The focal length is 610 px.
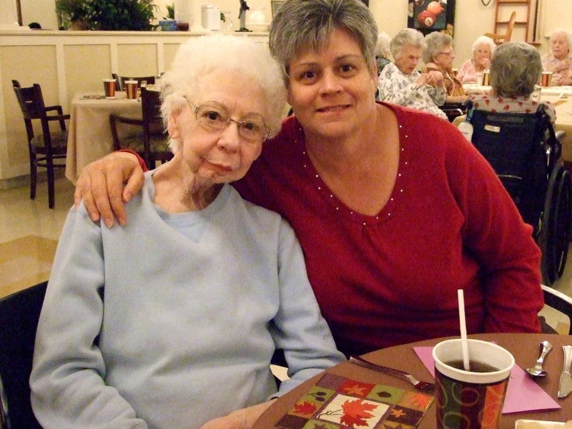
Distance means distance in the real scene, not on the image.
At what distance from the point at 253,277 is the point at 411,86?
342cm

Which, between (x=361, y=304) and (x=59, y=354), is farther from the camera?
(x=361, y=304)

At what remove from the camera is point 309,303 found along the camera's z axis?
134 cm

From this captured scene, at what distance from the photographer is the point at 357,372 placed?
1038 mm

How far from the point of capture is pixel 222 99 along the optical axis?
1286mm

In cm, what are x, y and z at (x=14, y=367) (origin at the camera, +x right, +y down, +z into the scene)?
(-52, 29, 116)

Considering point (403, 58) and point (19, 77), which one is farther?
point (19, 77)

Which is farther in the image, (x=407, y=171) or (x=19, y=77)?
(x=19, y=77)

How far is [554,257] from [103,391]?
9.69 feet

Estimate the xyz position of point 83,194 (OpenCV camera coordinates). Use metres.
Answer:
(-0.43, -0.04, 1.29)

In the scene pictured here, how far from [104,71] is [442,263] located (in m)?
5.52

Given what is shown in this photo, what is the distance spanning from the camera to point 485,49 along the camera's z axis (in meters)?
6.59

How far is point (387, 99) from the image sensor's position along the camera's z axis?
14.9 feet

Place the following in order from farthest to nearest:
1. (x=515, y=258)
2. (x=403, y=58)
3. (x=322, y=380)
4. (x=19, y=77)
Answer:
(x=19, y=77) → (x=403, y=58) → (x=515, y=258) → (x=322, y=380)

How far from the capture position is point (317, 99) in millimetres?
1387

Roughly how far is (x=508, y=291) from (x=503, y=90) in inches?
83.3

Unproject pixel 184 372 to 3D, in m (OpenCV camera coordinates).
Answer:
(-0.21, 0.32, 1.24)

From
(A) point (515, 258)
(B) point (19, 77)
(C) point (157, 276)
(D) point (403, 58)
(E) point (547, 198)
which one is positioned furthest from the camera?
(B) point (19, 77)

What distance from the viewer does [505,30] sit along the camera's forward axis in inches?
378

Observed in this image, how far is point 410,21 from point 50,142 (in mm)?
6873

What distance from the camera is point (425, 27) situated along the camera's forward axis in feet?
32.2

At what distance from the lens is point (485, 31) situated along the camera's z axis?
976 centimetres

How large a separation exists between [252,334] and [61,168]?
5.25 m
